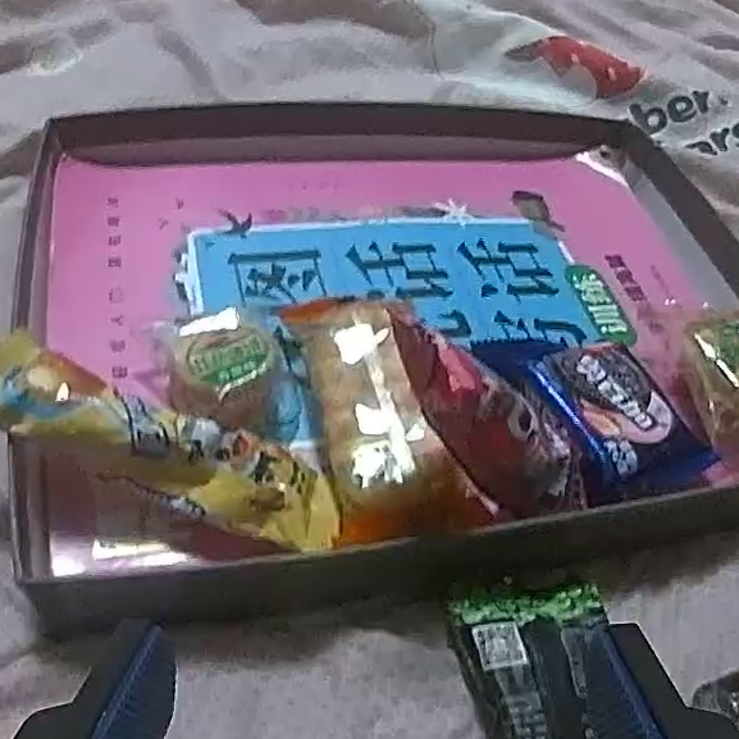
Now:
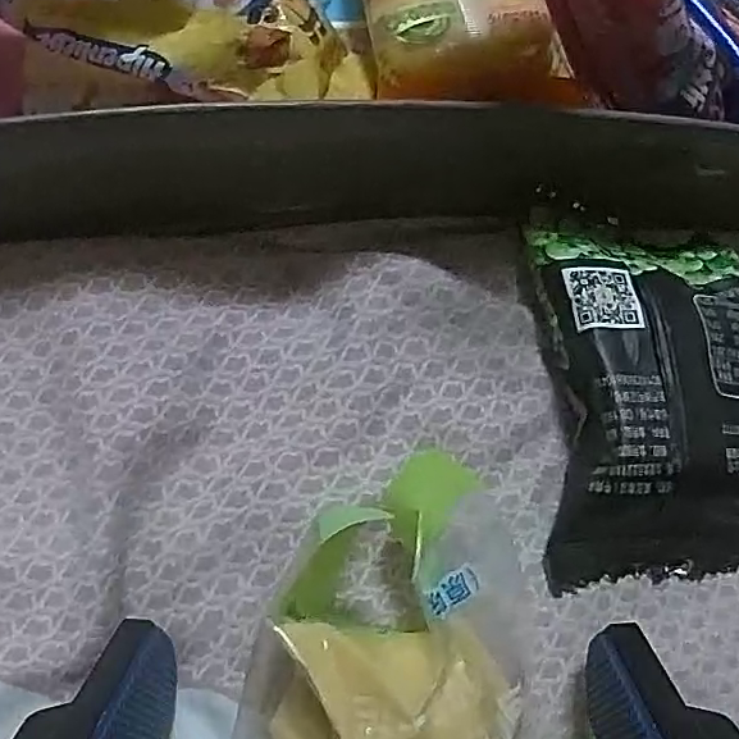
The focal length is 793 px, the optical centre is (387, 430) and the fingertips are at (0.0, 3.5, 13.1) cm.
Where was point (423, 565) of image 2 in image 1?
out of view
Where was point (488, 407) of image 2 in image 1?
[432, 721]
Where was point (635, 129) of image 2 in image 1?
[517, 531]
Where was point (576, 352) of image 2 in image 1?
[485, 682]
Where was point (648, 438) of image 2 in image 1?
[532, 733]
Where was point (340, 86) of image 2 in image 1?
[316, 513]
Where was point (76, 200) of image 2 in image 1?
[155, 609]
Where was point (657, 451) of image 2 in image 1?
out of view
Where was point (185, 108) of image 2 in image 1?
[229, 564]
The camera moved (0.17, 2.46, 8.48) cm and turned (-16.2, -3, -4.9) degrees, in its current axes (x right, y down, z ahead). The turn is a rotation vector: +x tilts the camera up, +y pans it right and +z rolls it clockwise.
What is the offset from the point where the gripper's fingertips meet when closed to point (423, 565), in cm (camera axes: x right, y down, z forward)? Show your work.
Same point in image 1: out of view, so can't triangulate
Estimated depth ≈ 10.9 cm
Right of the camera = (x − centre x) × depth / focal length = (423 − 387) × 10.9 / 793 = 0.5 cm
Down from the camera = (y − centre y) × depth / focal length = (565 − 430) × 10.9 / 793 = 1.9 cm
Offset = (right, down, depth) − fingertips = (0.5, 1.9, 10.9) − (0.0, 3.5, 13.1) = (0.5, -1.6, -2.2) cm
Between the fingers? no
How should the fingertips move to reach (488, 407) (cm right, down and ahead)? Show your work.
Same point in image 1: (432, 721)
Lens distortion: too large to triangulate
Estimated depth ≈ 14.0 cm
Right of the camera = (x − centre x) × depth / focal length = (488 − 387) × 14.0 / 793 = 1.8 cm
Down from the camera = (y − centre y) × depth / focal length = (407 − 430) × 14.0 / 793 = -0.4 cm
Offset = (right, down, depth) − fingertips = (1.8, -0.4, 14.0) − (0.0, 3.5, 13.1) = (1.8, -3.9, 0.9) cm
Between the fingers? no
